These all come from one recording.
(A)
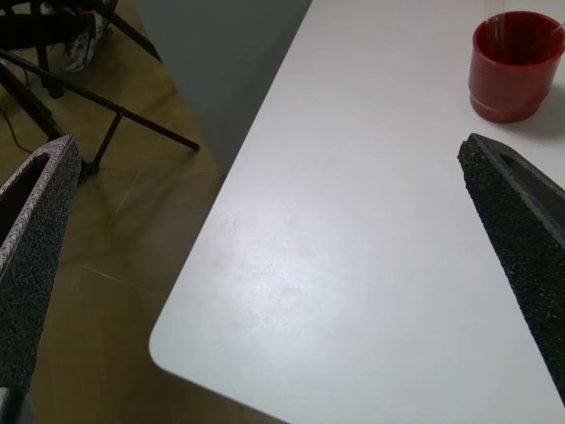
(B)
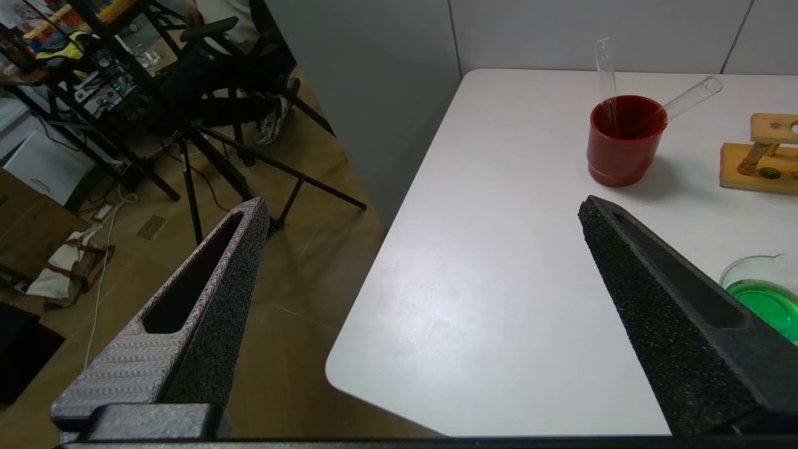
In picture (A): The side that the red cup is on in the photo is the right.
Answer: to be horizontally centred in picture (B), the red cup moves left.
